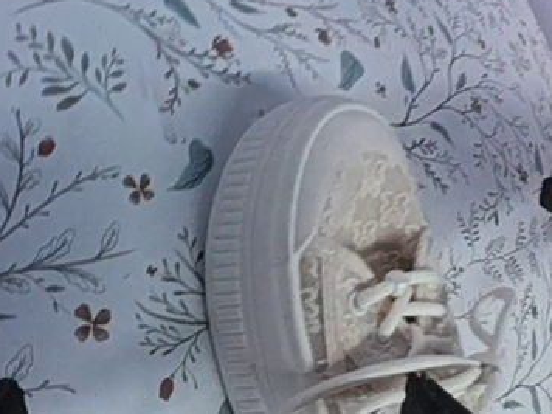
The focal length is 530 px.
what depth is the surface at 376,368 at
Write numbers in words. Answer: seventeen centimetres
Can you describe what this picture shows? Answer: A pale shoe with a lacy, floral-textured upper and light laces lies on a white surface printed with leaves, sprigs and small reddish-brown flowers.
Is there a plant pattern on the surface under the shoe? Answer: Yes, the surface has a plant pattern.
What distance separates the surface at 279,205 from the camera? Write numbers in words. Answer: eighteen centimetres
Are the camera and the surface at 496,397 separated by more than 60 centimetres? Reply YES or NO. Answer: NO
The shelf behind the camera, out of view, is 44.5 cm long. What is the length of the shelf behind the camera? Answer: The shelf is 44.5 cm long.
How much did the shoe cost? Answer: Can't tell from the photo.
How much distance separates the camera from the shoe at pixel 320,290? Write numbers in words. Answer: seventeen centimetres
